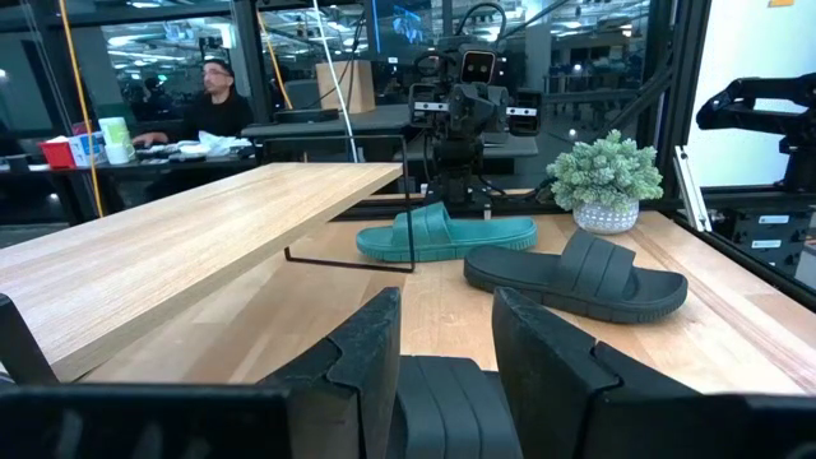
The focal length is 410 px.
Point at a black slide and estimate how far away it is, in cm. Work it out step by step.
Pixel: (584, 281)
Endpoints: (482, 247), (684, 298)
Apparent size = sqrt((684 - 482)^2 + (298 - 247)^2) = 208 px
Actual size ≈ 22.1 cm
Depth = focal length * actual size / apparent size = 410 * 22.1 / 208 = 43.6 cm
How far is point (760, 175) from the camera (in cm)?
71.4
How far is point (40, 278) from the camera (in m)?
0.237
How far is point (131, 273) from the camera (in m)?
0.239
